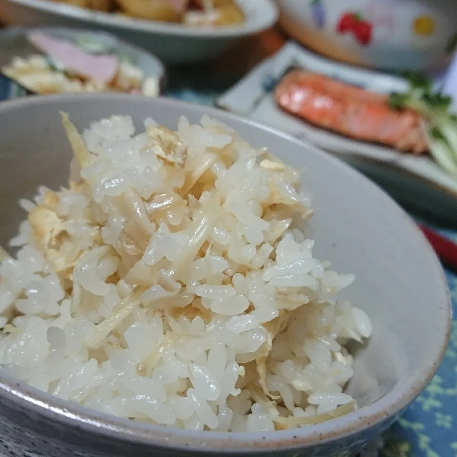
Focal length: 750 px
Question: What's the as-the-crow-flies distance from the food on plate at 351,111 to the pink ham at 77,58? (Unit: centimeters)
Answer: 16.7 centimeters.

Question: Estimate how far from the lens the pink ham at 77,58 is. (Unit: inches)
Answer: 16.9 inches.

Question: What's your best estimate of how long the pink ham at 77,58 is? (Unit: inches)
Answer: 2.1 inches.

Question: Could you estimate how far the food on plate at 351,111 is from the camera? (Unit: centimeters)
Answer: 45.8 centimeters.

